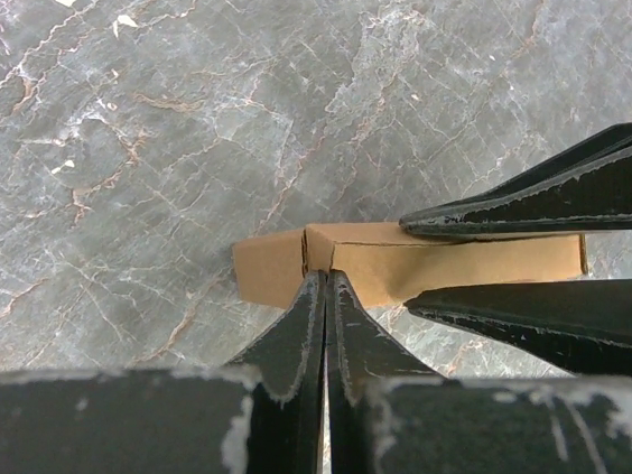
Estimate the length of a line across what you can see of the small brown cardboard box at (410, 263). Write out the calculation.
Actual size ~ 14.8 cm
Opposite edges: (234, 266), (585, 261)
Apparent size = sqrt((585 - 234)**2 + (266 - 261)**2) = 351 px
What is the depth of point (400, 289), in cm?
16.1
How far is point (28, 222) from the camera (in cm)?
19.3
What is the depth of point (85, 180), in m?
0.204
